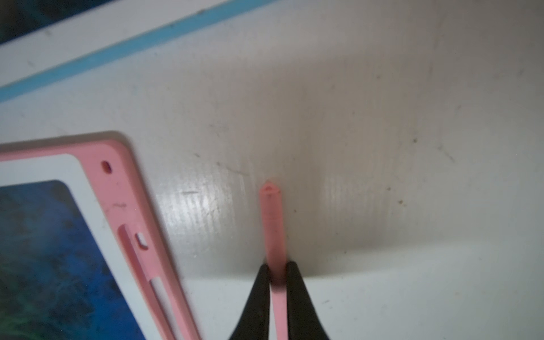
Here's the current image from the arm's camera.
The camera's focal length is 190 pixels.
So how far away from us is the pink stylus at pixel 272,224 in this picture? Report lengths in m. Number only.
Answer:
0.085
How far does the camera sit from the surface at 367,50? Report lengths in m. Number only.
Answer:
0.067
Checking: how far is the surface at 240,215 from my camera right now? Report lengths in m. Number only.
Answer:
0.084
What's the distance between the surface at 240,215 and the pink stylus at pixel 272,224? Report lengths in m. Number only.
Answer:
0.015
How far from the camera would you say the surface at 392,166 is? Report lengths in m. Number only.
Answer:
0.080
